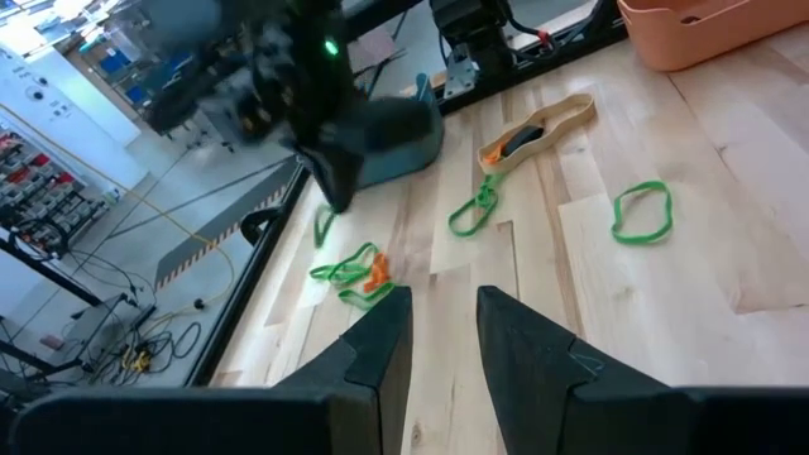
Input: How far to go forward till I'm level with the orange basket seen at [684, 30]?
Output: 343 millimetres
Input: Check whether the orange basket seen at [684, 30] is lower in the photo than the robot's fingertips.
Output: no
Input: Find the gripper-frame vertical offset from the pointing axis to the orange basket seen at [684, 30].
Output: up by 104 millimetres
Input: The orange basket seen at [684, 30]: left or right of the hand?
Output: right
